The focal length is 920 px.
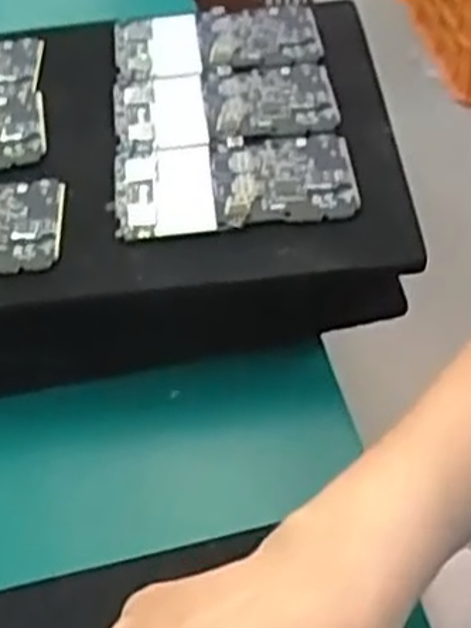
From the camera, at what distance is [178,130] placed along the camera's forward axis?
0.53 m

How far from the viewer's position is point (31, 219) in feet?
1.63

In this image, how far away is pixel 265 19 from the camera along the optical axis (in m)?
0.59

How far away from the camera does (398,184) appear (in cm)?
50.3

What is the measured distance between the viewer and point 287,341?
0.52 meters

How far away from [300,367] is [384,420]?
1.88m

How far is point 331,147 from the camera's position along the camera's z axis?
0.52 m

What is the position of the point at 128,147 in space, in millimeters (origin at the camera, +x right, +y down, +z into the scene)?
(-62, -95, 525)

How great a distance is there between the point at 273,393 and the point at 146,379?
73mm

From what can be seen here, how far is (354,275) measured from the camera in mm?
470

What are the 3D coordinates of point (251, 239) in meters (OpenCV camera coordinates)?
(0.008, -0.039, 0.483)

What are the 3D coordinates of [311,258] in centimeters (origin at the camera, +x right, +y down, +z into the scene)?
(3.8, -2.8, 46.8)

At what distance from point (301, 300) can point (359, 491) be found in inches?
6.33

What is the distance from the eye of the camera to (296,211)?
489 mm

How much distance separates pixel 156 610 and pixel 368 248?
225mm

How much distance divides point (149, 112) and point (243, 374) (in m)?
0.16

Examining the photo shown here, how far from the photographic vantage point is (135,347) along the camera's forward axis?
50.6cm

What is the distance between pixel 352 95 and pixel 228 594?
1.057 ft
